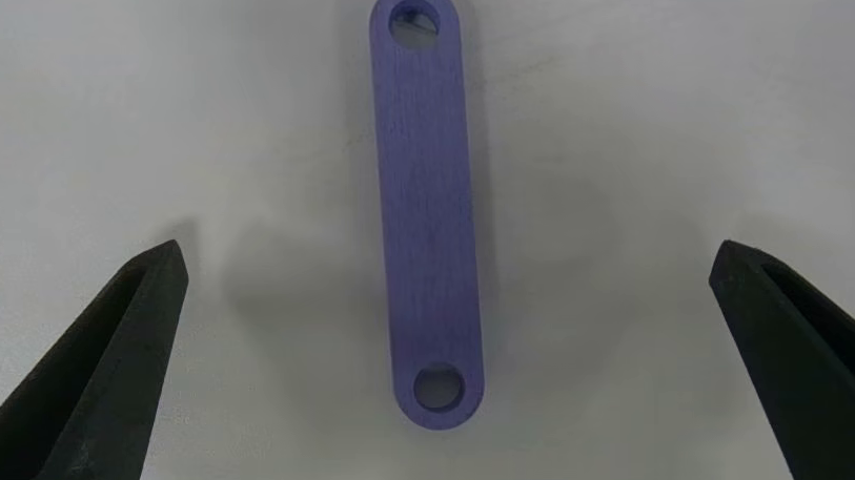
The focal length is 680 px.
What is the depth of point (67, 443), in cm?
7.8
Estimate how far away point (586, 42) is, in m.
0.14
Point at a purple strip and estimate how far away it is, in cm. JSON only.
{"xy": [425, 204], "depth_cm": 13.2}
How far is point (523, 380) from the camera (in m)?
0.14
